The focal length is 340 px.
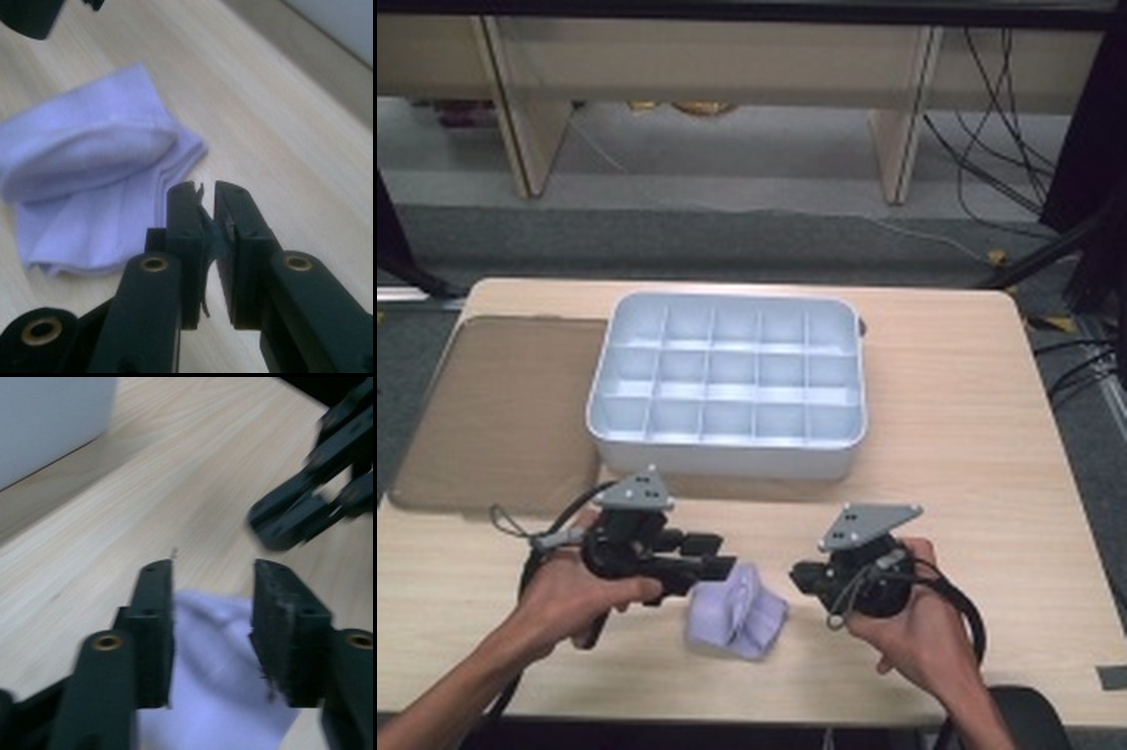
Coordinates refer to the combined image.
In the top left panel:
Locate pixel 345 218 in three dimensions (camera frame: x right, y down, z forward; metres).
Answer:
(0.072, 0.015, 0.156)

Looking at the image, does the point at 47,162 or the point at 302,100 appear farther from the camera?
the point at 302,100

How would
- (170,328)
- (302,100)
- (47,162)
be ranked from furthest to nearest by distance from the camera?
(302,100), (47,162), (170,328)

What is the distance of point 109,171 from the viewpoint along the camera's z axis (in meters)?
0.153

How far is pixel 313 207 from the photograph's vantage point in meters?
0.159

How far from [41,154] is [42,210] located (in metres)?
0.032

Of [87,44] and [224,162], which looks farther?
[87,44]

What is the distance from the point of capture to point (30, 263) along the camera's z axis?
147 mm

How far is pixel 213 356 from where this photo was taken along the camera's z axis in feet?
0.432

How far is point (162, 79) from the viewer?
197 millimetres

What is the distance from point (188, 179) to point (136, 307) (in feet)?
0.384

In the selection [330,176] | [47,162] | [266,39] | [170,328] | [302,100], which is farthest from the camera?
[266,39]

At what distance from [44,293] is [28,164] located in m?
0.056

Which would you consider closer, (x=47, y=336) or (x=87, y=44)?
(x=47, y=336)

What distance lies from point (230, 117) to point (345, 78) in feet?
0.231

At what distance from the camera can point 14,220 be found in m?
0.160

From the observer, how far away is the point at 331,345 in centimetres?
4.5

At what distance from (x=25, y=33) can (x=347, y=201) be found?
0.483ft

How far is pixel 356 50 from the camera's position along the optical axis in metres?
0.194

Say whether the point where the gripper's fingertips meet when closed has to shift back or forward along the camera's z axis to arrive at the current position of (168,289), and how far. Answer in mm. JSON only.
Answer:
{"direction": "back", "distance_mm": 57}

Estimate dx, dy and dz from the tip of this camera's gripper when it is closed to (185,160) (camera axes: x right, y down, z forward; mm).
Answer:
(-5, -19, 57)

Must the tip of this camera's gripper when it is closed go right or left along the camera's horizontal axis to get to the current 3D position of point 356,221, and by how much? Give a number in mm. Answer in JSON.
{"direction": "right", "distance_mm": 73}

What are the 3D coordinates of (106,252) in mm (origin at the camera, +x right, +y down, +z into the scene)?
(-35, 29, 147)

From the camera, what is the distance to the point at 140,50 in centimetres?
20.9

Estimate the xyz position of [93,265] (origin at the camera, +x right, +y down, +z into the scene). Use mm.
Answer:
(-40, 34, 144)

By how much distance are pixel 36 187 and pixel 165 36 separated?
5.02 inches

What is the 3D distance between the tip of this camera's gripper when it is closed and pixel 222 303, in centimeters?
5.0
